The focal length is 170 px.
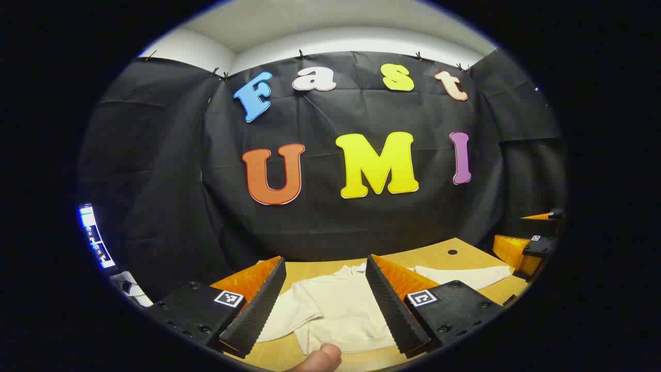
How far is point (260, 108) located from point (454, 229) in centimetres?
122.1

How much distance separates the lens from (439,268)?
47.3 centimetres

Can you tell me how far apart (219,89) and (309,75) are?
0.58m

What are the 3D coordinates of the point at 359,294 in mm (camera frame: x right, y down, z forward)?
(96, 386, 434)

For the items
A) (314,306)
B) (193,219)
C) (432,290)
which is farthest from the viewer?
(193,219)

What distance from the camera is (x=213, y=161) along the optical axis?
673mm

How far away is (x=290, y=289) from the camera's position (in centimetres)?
48.1

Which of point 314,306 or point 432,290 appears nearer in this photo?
point 432,290

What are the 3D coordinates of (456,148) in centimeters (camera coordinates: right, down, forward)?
(62.3, -23.8, 61.4)

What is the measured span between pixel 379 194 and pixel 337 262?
39.3 centimetres

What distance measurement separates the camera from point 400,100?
64.2 centimetres

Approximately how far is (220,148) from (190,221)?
45.2cm

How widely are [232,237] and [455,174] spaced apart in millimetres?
1170

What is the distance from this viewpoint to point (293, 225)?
0.69 m

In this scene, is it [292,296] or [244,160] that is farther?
[244,160]

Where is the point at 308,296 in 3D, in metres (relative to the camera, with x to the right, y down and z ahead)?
(-0.070, 0.396, 0.435)

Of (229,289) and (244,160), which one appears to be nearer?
(229,289)

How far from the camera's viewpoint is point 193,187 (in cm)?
63.1

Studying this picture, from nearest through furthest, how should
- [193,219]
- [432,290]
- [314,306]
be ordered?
[432,290], [314,306], [193,219]

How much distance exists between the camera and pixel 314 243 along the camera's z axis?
0.69 m

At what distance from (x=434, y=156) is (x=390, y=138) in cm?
23.3

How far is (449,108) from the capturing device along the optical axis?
593mm

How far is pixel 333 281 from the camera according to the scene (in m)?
0.53
